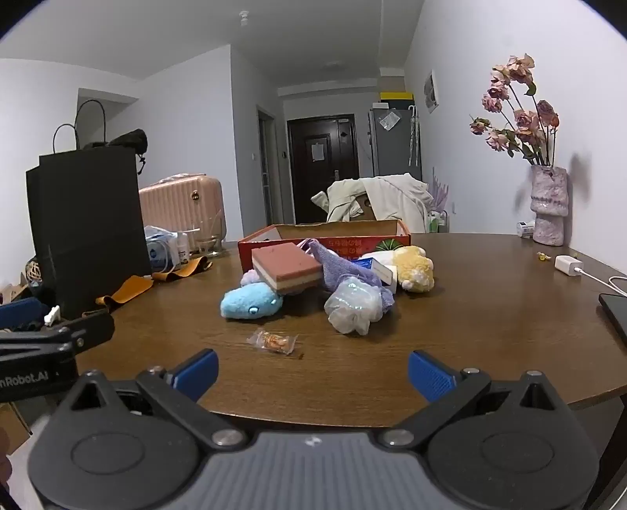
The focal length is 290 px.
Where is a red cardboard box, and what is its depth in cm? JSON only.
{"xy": [351, 239], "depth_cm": 50.6}
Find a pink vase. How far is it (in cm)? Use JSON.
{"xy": [549, 192], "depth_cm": 60.5}
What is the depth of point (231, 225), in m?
3.08
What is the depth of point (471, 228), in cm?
161.8
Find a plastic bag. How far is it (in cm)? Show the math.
Location: (356, 305)
Opposite edges: (338, 330), (371, 285)
Span in pixels = √((371 - 338)² + (330 - 285)²) = 56 px
Physical span ≈ 6.3 cm
Depth = focal length · physical span / span in pixels = 290 · 6.3 / 56 = 32.6 cm
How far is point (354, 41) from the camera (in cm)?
252.0
